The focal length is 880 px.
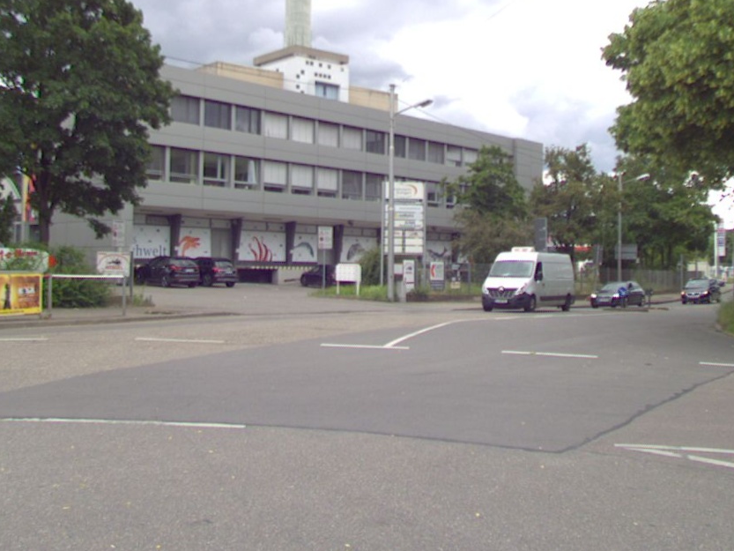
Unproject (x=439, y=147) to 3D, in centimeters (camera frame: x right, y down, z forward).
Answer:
(577, -1008, 7050)

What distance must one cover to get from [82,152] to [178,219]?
2966 centimetres

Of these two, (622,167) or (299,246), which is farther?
(622,167)

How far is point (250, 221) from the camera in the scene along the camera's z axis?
58228 millimetres

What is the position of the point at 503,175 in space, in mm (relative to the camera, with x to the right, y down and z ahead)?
(7804, -5624, 50679)

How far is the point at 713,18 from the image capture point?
16.6 m

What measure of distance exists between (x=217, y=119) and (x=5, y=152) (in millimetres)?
36404

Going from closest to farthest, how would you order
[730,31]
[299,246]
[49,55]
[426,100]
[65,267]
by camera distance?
[730,31] → [65,267] → [49,55] → [426,100] → [299,246]

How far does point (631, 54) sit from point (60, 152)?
1797 cm

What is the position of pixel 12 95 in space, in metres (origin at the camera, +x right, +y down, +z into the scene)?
(-10.07, -4.95, 24.29)

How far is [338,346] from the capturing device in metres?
14.9

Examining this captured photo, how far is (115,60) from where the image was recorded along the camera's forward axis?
23351 millimetres

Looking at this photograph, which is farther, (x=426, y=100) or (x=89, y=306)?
(x=426, y=100)

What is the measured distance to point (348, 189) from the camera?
2673 inches

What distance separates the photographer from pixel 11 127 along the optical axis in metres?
23.3

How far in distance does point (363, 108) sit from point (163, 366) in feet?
175

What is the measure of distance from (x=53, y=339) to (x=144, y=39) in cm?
1236

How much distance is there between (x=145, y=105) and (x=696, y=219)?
57496mm

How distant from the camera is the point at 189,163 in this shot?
174 ft

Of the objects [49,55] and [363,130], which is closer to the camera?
[49,55]

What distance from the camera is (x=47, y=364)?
1116cm

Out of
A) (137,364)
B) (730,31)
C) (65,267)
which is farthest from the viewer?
(65,267)

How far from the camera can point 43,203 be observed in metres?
25.9
